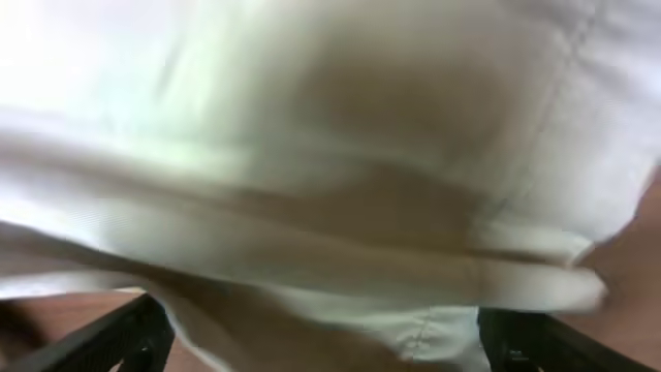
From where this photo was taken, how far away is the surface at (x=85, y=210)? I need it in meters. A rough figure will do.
0.10 meters.

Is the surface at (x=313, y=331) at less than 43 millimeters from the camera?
No.

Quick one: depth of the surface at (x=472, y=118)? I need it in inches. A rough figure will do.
3 inches.

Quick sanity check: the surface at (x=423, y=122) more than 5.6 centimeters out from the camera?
Yes.

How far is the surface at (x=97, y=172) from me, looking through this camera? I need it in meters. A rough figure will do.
0.10 meters.

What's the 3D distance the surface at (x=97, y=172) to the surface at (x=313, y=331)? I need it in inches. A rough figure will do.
3 inches.

